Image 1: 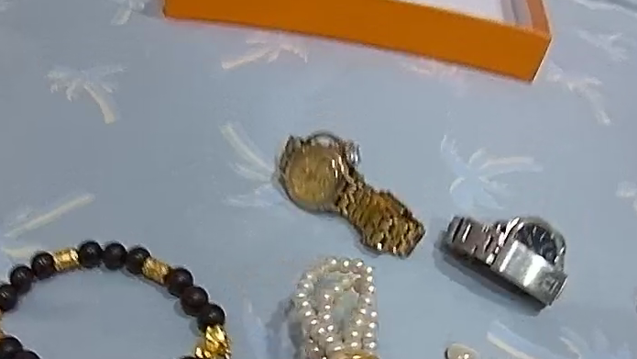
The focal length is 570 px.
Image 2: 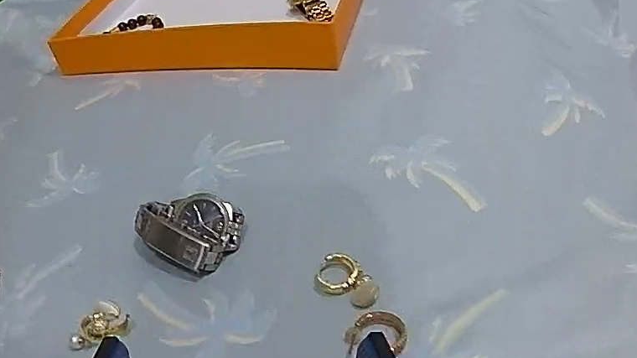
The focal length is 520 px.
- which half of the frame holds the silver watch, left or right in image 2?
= left
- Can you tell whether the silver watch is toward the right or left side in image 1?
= right
